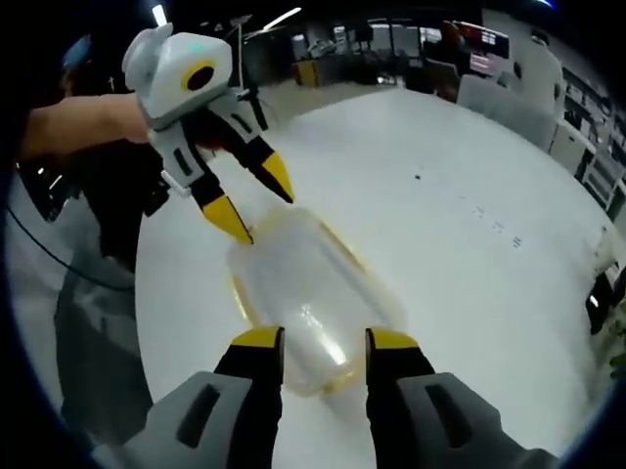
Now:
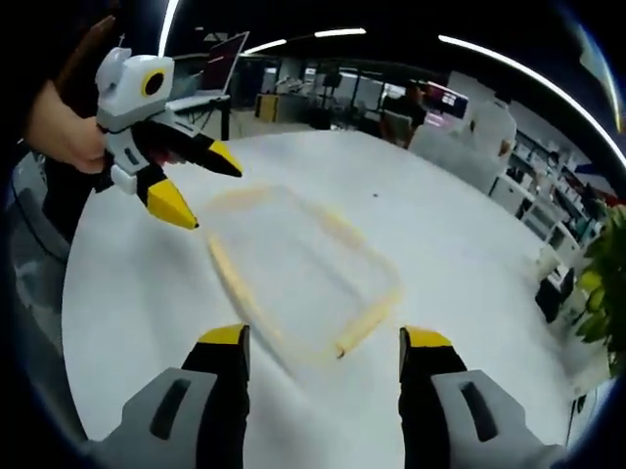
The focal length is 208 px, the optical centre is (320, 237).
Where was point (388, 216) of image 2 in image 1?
[431, 203]
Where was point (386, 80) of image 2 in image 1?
[420, 24]
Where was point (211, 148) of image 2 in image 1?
moved
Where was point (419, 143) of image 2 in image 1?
[467, 95]
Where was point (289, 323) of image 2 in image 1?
[316, 338]
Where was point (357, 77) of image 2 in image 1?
[389, 26]
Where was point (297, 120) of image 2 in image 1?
[342, 79]
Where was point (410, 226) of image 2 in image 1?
[455, 214]
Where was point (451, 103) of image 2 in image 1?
[492, 42]
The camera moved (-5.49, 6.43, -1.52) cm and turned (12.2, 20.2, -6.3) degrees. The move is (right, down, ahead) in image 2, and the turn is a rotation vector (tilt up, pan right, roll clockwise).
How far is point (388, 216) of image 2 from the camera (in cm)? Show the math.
Same point in image 1: (431, 203)
Lens distortion: too large to triangulate
Depth ≈ 34.6 cm
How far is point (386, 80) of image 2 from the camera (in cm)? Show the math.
Same point in image 1: (420, 24)
Lens distortion: too large to triangulate
Depth ≈ 377.6 cm
